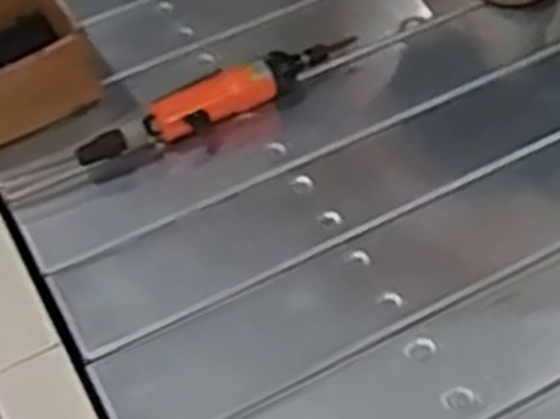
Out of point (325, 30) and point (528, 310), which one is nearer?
point (528, 310)

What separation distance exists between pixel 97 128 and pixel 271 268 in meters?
0.24

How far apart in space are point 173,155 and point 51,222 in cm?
12.7

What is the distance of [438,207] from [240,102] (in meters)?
0.22

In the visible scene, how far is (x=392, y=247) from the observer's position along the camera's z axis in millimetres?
908

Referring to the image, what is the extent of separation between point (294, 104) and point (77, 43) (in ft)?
0.70

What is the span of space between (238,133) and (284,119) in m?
0.04

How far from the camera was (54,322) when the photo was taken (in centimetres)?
89.8

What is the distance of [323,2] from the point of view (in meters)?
1.12

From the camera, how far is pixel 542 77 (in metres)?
1.04

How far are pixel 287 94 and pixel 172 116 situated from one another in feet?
0.37

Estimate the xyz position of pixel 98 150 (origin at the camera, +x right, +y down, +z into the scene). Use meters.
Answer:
(-0.165, -0.054, 0.989)

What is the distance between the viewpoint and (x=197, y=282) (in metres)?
0.90

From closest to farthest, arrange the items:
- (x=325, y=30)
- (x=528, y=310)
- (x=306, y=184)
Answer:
(x=528, y=310)
(x=306, y=184)
(x=325, y=30)

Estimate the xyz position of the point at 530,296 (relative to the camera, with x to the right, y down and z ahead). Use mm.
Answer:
(200, 69, 856)

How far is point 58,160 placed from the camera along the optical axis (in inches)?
39.05

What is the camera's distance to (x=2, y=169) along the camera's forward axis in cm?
102.3

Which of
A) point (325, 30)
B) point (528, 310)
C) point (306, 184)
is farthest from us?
point (325, 30)

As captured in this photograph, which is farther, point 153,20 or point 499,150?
point 153,20

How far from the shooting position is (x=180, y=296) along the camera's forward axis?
35.22 inches

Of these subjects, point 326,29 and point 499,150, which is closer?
point 499,150

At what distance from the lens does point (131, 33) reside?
1161mm

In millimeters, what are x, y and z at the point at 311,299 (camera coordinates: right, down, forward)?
(25, 73, 882)
